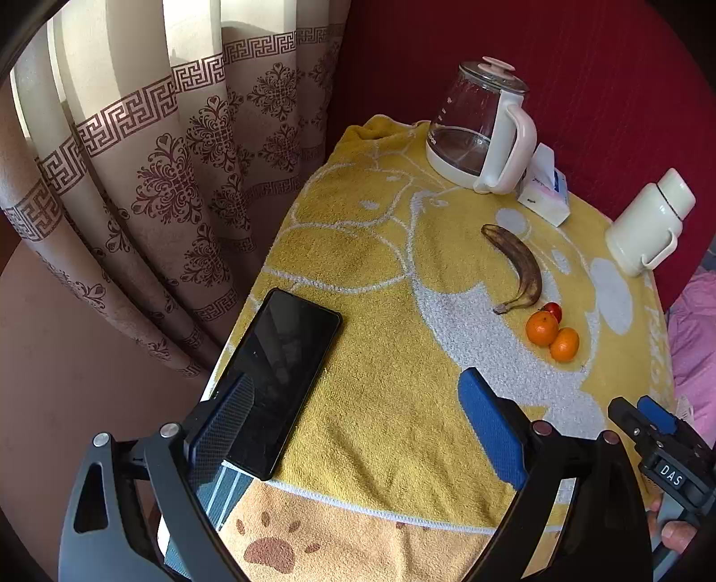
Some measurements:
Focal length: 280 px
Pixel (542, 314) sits 25.8 cm from the camera.
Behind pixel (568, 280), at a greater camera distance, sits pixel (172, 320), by 6.8 cm.
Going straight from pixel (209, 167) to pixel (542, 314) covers 54.7 cm.
